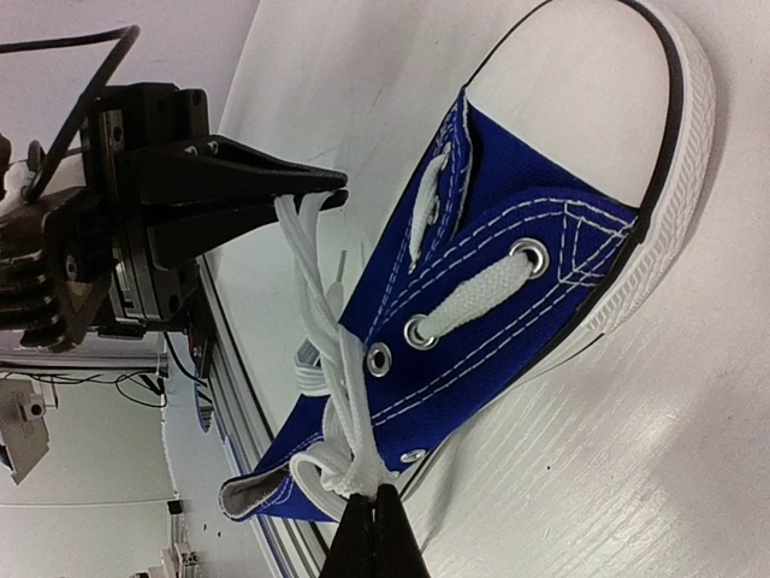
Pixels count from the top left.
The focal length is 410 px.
**Question:** Tell me the along-axis distance from the gripper's tips to the shoe. [centimeters] No need to be exact. Digits only.
**Answer:** 2

**Question:** how do i move the hand so it points straight at the shoe, left/right and up/down
[centimeters] No need to be exact. Digits only. Use signs: + is left and up.
**Answer:** [-3, 6]

